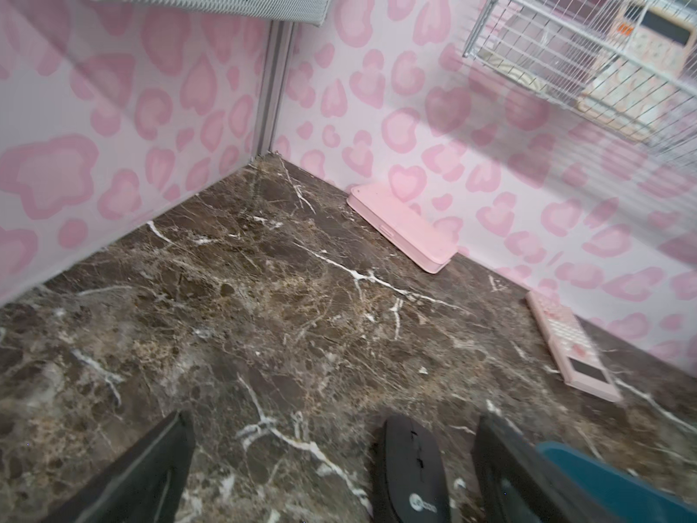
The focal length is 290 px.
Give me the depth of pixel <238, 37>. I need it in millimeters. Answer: 418
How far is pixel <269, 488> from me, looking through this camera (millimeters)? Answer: 213
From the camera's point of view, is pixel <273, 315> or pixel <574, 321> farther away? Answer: pixel <574, 321>
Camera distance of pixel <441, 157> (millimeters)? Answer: 522
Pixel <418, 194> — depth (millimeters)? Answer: 564
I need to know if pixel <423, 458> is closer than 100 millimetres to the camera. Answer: No.
